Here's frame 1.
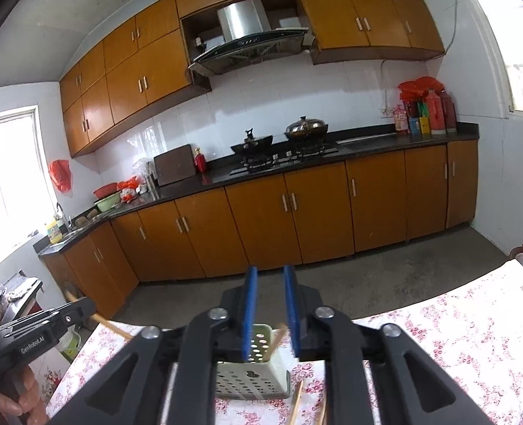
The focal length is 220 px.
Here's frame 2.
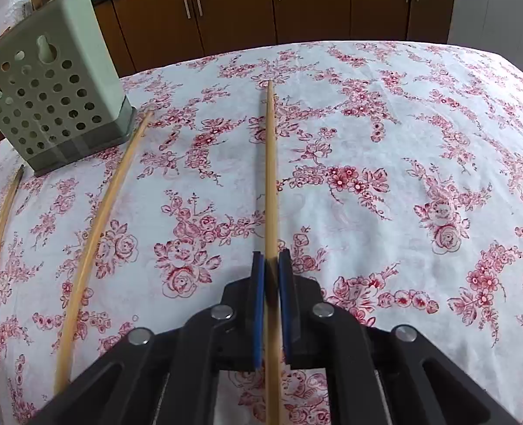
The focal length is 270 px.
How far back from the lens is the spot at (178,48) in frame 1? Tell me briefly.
Maybe 1.20 metres.
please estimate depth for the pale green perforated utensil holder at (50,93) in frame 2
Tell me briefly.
Maybe 0.15 metres.
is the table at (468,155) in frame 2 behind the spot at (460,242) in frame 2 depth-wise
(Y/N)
Y
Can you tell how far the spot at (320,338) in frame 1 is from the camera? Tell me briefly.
0.07 metres from the camera.
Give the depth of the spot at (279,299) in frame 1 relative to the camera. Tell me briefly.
Somewhere near 1.32 metres.
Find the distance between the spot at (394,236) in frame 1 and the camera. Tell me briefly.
1.35 metres or so.
